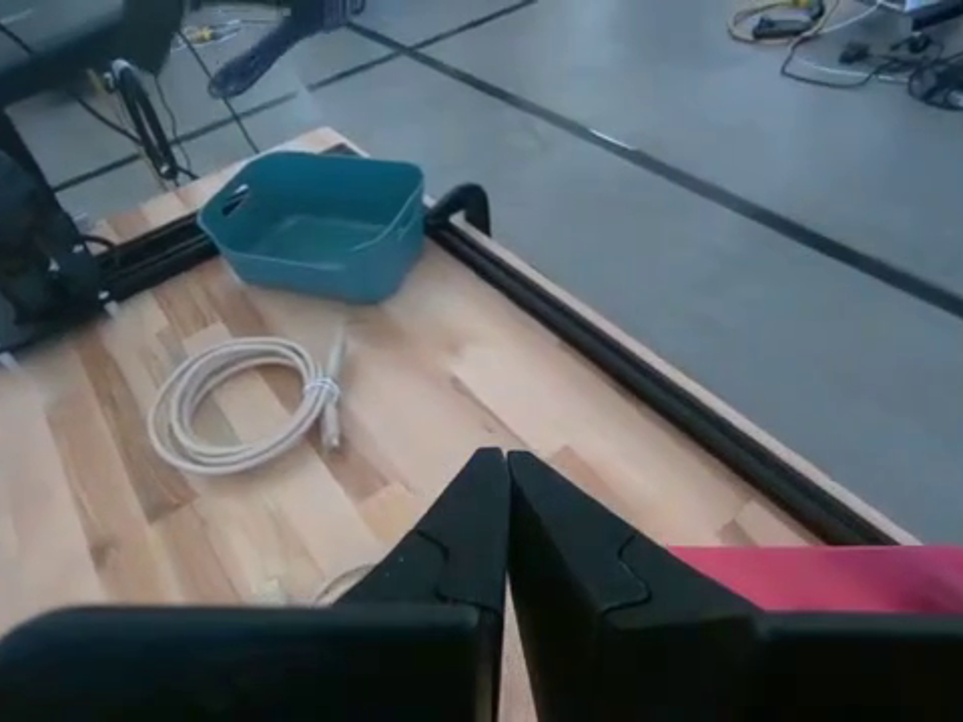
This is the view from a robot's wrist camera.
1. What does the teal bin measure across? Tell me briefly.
0.224 m wide.
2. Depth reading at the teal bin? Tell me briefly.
About 0.717 m from the camera.
